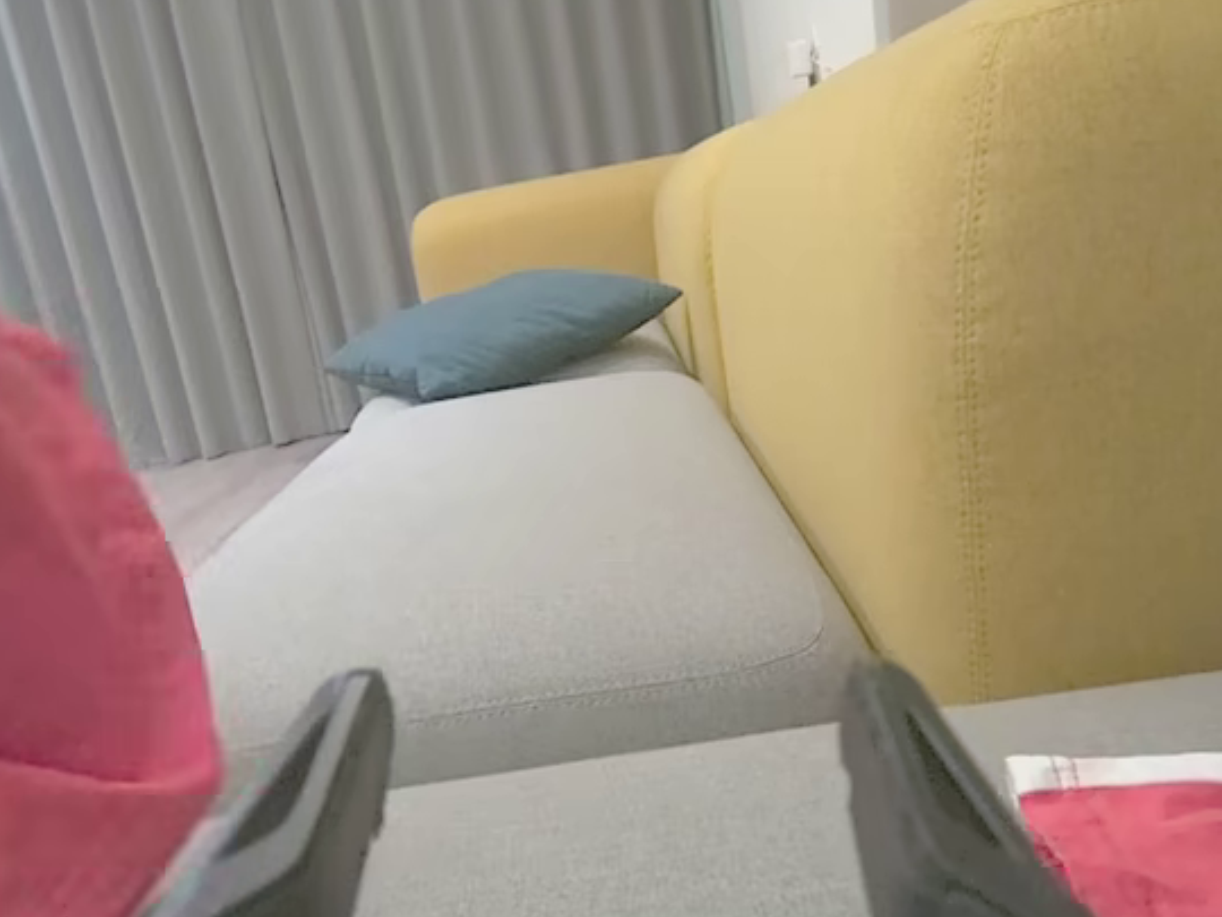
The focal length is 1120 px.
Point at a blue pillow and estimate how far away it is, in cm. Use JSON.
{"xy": [483, 338], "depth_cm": 170.4}
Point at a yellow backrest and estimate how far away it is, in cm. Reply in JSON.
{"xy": [1116, 288], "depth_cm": 51.0}
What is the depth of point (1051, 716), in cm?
46.3
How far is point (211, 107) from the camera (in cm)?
347.9
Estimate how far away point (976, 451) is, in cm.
55.8
